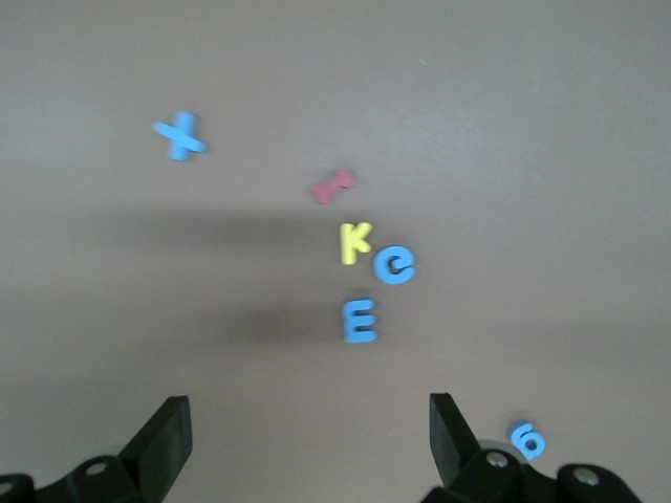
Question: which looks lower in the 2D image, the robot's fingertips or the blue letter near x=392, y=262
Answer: The robot's fingertips.

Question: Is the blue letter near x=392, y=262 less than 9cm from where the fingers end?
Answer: No.

